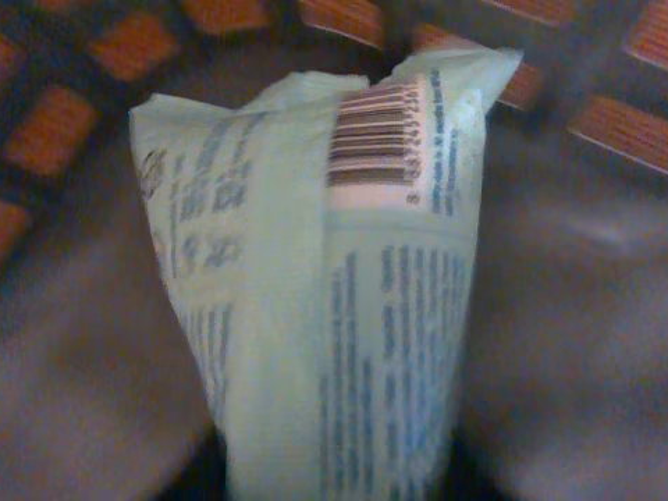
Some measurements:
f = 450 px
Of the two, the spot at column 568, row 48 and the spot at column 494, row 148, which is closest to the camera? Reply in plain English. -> The spot at column 568, row 48 is nearer the lens.
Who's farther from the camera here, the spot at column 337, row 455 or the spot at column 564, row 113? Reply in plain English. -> The spot at column 564, row 113 is farther.
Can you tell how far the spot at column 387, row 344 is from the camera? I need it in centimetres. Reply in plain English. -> 6.7 cm, roughly.
